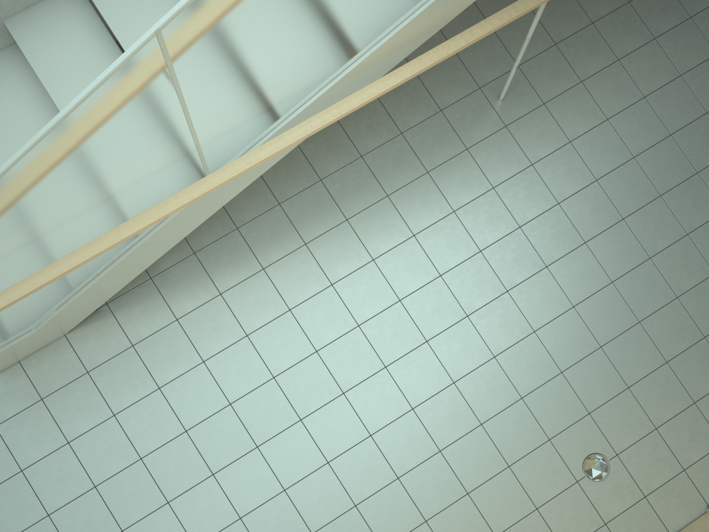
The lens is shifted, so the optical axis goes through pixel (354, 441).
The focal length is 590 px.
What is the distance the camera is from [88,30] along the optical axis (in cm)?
342

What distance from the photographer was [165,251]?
352cm

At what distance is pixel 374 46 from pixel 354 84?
21 cm

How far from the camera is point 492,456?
3.79m

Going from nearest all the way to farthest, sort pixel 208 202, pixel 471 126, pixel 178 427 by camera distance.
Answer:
1. pixel 208 202
2. pixel 178 427
3. pixel 471 126

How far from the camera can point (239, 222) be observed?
12.6 ft

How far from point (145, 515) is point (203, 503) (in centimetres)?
36

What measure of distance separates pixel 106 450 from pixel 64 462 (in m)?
0.26

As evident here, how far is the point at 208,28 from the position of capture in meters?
2.29

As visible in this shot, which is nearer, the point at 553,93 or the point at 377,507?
the point at 377,507

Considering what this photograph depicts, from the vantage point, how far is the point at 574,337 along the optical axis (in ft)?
12.8

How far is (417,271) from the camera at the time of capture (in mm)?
3884

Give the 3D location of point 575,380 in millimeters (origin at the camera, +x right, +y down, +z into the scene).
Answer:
(1449, -404, 3866)

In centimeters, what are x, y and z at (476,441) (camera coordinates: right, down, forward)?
(78, 0, 379)

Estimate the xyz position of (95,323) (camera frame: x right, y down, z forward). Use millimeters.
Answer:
(-1646, -751, 3733)

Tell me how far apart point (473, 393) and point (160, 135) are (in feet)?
7.49

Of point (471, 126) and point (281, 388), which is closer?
point (281, 388)

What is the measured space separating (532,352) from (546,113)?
1.69 m

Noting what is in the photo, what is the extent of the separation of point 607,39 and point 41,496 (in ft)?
16.0

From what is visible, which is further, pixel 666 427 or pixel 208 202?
pixel 666 427

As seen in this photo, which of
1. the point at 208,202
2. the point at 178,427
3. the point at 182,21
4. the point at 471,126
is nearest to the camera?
the point at 182,21

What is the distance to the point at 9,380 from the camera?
3.67m

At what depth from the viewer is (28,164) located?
2.37 meters
